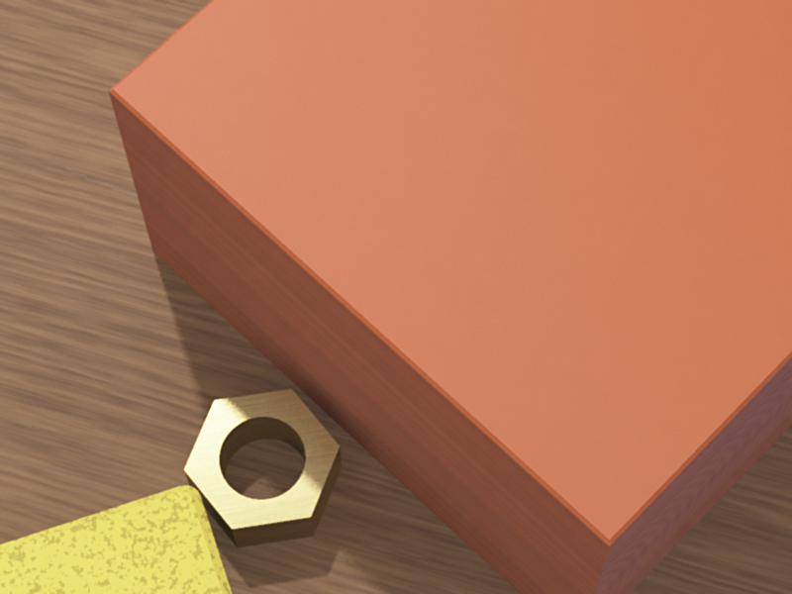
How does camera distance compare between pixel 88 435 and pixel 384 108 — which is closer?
pixel 384 108

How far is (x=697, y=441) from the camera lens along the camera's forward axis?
453 mm

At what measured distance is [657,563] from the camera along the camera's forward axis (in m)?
0.534

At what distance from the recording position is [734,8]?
19.26 inches

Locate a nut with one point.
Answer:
[248, 427]

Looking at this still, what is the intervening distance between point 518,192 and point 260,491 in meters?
0.115

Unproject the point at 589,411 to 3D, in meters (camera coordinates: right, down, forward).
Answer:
(0.039, 0.023, 0.455)

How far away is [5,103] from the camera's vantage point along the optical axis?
0.583 meters

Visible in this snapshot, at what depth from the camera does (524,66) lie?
0.484m

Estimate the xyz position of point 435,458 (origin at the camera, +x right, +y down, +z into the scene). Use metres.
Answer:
(0.009, 0.036, 0.501)

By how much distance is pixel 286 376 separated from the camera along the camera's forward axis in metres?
0.555

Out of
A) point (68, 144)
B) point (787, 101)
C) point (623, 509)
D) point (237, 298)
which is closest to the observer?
point (623, 509)

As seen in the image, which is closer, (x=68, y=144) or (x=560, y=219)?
(x=560, y=219)

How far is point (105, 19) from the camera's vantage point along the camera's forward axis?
592 millimetres

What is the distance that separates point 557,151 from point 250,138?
0.065 meters

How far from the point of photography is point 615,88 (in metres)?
0.482

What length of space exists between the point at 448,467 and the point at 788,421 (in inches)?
3.64

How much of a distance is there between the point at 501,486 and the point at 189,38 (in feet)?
0.387
